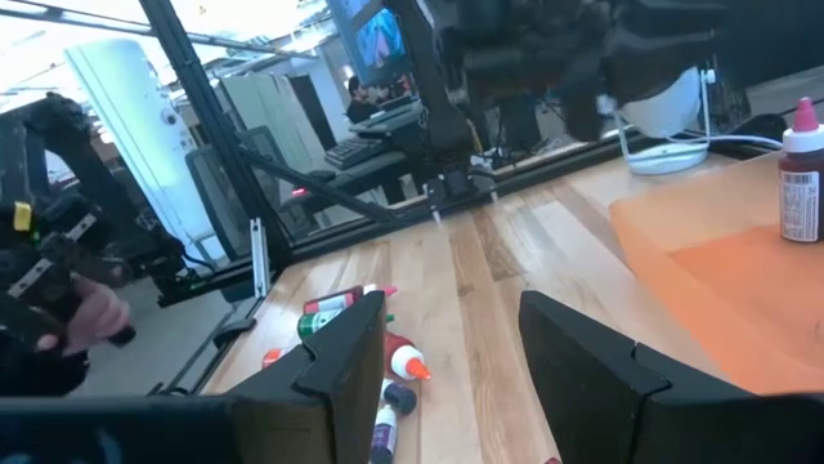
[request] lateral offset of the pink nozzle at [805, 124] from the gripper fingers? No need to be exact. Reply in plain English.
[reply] I'd say 0.30 meters right.
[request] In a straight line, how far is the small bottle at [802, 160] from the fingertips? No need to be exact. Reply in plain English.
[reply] Around 0.38 meters to the small bottle at [802, 160].
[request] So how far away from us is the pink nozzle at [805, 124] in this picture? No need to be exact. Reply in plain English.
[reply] Depth: 0.33 meters.
